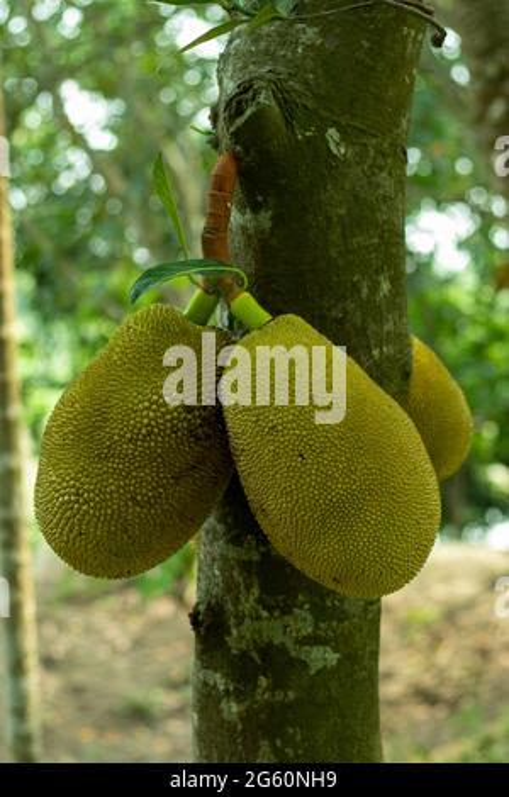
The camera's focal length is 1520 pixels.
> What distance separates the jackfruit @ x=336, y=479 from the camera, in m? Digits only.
1.7
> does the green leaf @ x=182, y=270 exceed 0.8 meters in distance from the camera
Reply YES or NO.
YES
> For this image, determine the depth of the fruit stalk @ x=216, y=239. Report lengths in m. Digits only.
1.8
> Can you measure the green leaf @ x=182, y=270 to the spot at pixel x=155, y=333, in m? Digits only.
0.1
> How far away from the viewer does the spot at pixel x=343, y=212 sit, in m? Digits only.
1.8
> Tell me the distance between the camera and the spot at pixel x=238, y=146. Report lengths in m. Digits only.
1.8
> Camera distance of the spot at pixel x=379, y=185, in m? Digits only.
1.9
